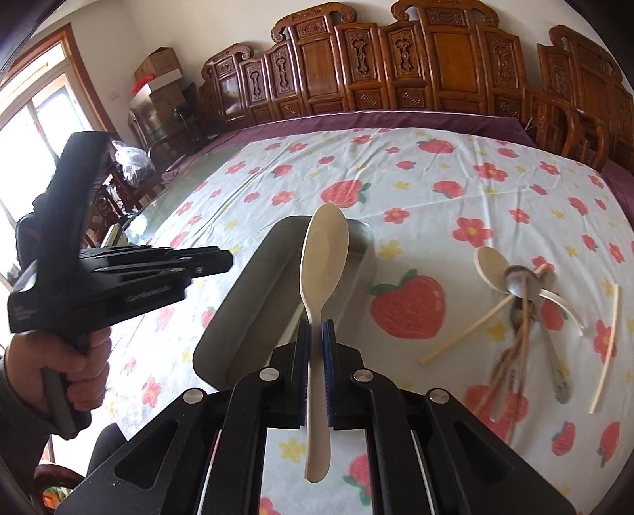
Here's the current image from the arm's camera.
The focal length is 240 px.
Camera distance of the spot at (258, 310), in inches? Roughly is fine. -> 11 inches
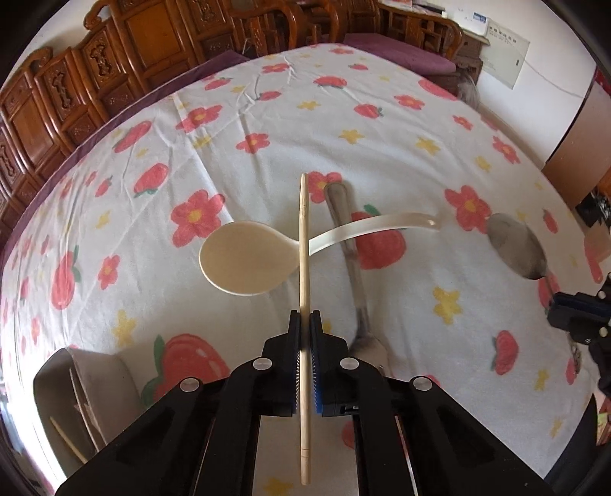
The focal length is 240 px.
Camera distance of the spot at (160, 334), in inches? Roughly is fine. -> 6 inches
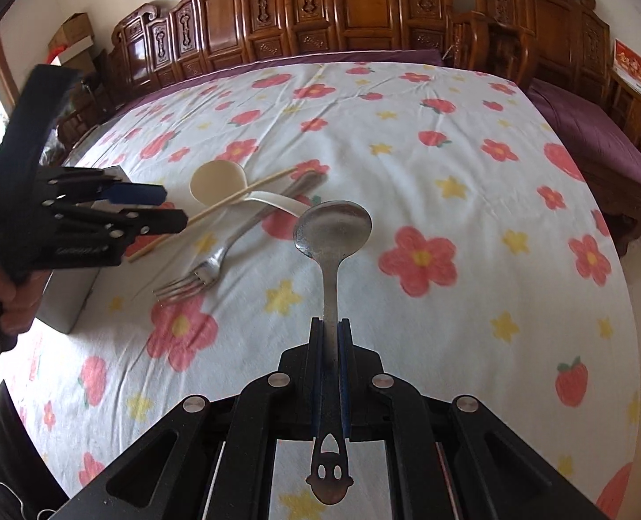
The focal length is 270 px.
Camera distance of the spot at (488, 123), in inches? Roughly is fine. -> 11 inches
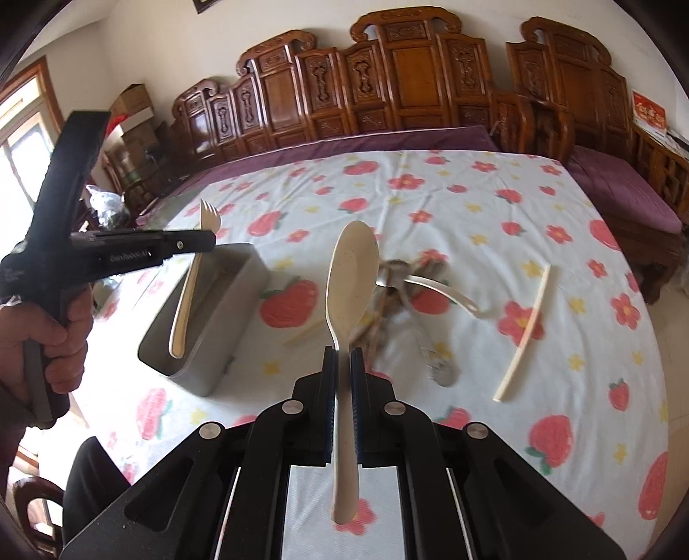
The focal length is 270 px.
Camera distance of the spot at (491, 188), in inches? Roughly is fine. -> 16 inches
